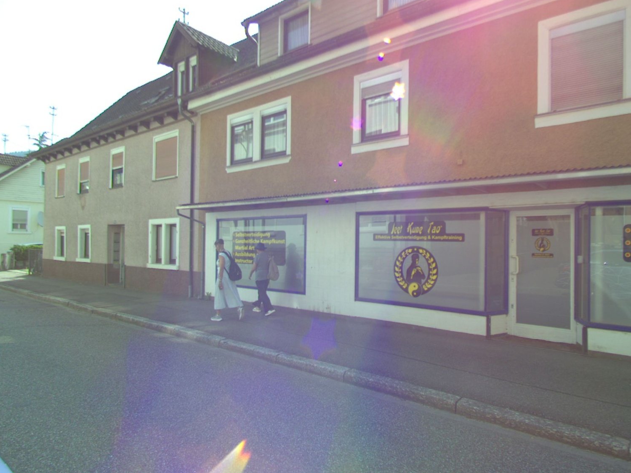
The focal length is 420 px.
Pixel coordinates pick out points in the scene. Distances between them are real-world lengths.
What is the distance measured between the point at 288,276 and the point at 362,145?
330 centimetres

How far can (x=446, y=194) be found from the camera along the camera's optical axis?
7188 millimetres

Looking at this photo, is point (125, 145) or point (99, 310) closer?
point (99, 310)

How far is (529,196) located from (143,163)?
38.3ft

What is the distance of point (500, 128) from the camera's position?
6.70 m

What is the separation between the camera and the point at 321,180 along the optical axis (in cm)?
894

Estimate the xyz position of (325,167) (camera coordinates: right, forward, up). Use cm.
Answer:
(21, 881, 141)

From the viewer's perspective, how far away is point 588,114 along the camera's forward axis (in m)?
5.93

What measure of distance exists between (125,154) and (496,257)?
1260 cm

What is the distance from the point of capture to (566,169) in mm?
5388

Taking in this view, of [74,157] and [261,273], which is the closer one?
[261,273]

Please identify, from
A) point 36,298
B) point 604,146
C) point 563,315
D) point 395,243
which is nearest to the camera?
point 604,146

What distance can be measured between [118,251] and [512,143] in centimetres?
1394

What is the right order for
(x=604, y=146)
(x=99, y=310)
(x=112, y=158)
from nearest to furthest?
(x=604, y=146) → (x=99, y=310) → (x=112, y=158)

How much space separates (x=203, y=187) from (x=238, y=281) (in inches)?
167

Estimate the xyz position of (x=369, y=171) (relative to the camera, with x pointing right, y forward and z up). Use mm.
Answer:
(1040, 8135, 1222)

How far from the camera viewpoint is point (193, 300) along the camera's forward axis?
446 inches

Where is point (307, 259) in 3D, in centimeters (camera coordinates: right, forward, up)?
(-17, 910, -48)

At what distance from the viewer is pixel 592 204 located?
6078 mm

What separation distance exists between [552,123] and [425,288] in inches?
124

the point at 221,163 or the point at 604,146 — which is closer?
the point at 604,146

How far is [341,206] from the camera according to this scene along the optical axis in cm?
855

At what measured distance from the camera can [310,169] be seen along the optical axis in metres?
9.08
